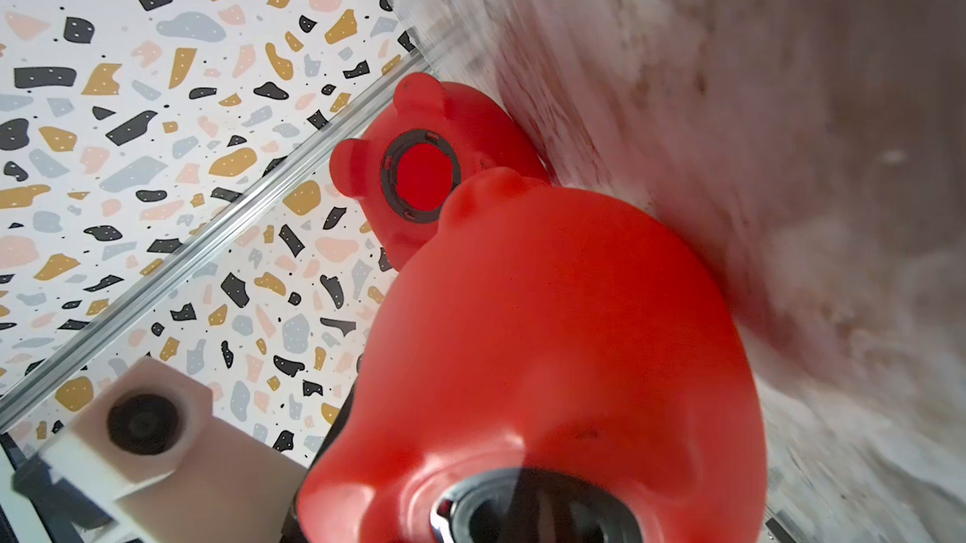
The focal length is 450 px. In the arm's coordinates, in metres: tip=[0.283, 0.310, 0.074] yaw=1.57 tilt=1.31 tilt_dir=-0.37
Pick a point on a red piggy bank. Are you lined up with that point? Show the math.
Red piggy bank: at (443, 133)
Spot straight below the gripper: (541, 507)
Gap right in the image ≈ -0.112 m
Gap up in the image ≈ -0.130 m (measured parallel to the ground, though from here the point appears above the landing spot)
Image right, in the arm's axes = (cos(yaw), sin(yaw)) = (cos(1.57), sin(1.57)) = (0.001, 1.000)
Image up, in the arm's axes = (-sin(yaw), cos(yaw)) = (-1.000, 0.001)
Move = gap right × image right + gap up × image up = -0.112 × (0.001, 1.000) + (-0.130) × (-1.000, 0.001) = (0.130, -0.112) m
New position = tip + move = (0.283, 0.310) + (0.130, -0.112) = (0.413, 0.198) m
Distance to move = √(0.130² + (-0.112)²) = 0.172 m
Lined up (within 0.02 m)? 0.172 ≥ 0.02, so no
